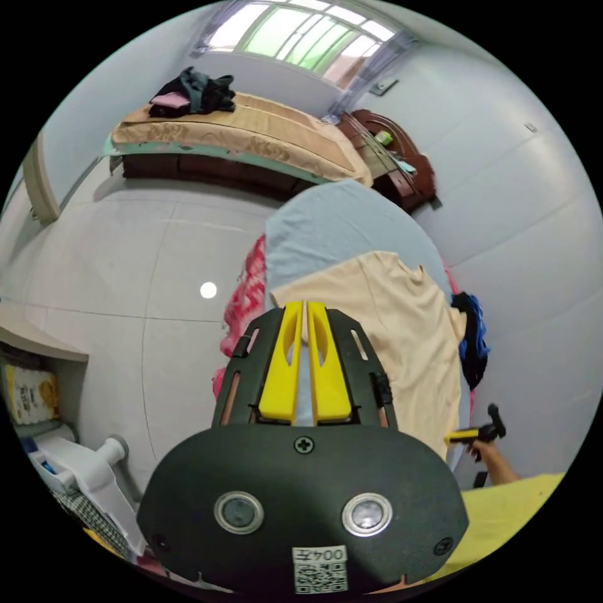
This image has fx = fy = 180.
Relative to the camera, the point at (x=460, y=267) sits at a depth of 110.5 centimeters.
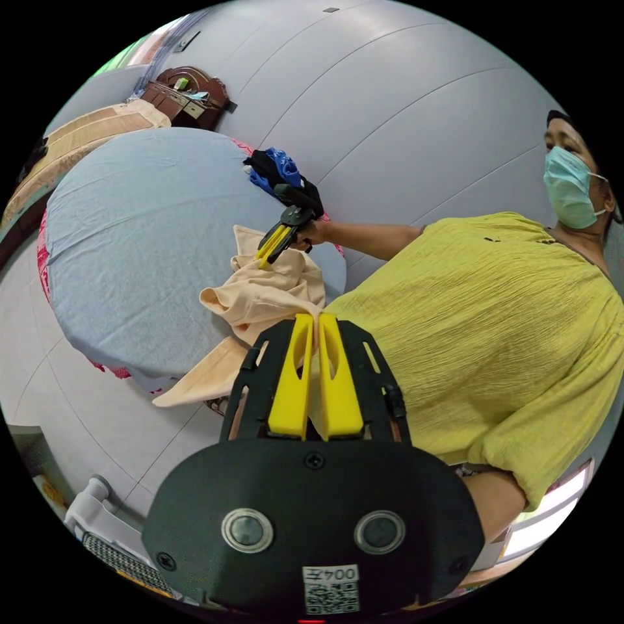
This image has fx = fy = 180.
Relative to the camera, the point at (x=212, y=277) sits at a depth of 48.3 centimeters.
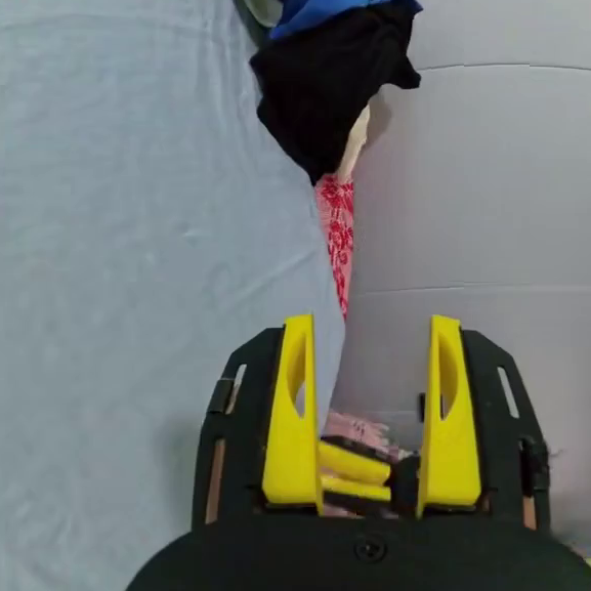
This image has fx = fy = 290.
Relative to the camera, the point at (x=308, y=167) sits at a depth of 57.6 centimeters.
